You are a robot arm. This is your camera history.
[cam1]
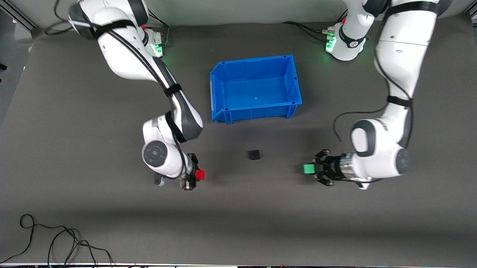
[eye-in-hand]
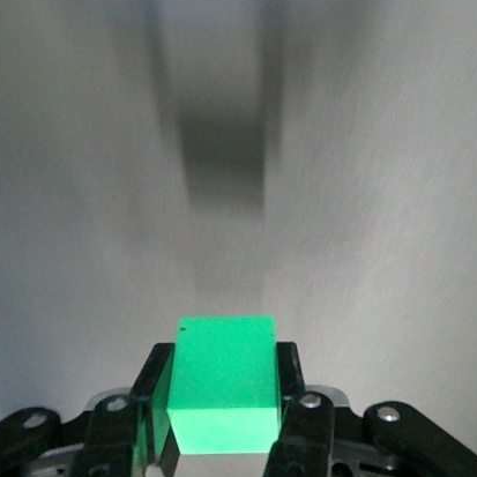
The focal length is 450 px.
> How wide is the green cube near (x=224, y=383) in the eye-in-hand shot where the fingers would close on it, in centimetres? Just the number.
3.4
